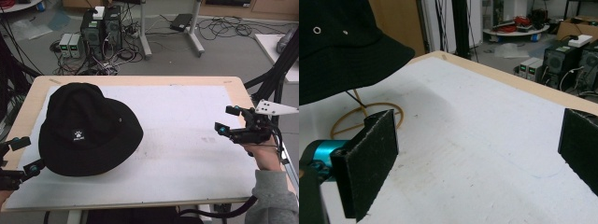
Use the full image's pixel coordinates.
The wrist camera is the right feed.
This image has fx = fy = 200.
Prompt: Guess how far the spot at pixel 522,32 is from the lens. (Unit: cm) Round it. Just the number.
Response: 283

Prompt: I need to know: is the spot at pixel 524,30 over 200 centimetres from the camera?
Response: yep

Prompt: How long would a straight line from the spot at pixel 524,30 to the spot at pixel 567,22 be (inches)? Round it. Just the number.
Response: 22

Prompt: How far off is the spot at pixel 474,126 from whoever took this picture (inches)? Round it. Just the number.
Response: 16

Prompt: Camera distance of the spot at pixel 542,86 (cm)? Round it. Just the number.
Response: 53

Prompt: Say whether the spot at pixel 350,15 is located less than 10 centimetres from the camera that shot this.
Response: nope

